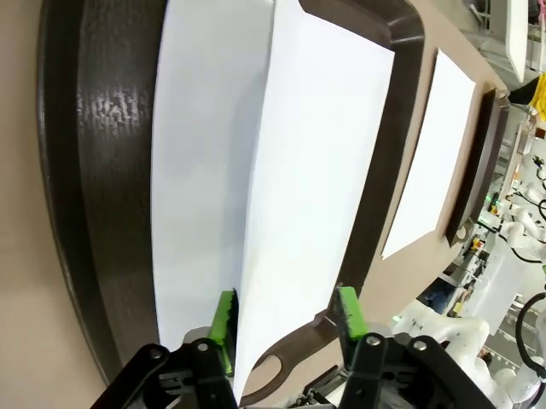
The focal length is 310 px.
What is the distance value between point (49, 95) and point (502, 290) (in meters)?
2.720

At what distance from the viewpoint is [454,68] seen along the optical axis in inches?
14.20

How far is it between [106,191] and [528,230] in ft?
10.915

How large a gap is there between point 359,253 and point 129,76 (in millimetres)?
288

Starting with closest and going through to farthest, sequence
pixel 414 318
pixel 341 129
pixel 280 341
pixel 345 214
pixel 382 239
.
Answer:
pixel 341 129
pixel 345 214
pixel 280 341
pixel 382 239
pixel 414 318

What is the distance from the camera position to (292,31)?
0.558ft

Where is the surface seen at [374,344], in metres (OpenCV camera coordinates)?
(0.034, 0.045, 0.099)

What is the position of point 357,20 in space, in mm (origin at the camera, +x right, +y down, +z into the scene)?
(63, -157, 202)

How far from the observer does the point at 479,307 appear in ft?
6.625

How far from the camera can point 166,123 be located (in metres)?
0.149

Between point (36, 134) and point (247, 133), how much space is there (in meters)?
0.122

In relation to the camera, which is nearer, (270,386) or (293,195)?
(293,195)

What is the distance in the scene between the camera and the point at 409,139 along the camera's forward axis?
13.40 inches

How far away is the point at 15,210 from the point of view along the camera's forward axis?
4.40 inches

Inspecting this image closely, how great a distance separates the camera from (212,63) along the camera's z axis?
0.149 metres

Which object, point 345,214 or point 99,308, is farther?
point 345,214

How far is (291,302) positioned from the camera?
30.8cm

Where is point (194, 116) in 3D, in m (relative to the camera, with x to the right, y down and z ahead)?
(-0.045, -0.056, 0.158)

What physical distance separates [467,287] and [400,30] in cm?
259.6

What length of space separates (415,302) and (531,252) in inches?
68.22

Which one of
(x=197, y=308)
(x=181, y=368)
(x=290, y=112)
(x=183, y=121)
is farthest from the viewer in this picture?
(x=197, y=308)

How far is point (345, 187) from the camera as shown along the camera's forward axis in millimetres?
283

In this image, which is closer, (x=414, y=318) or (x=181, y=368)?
(x=181, y=368)
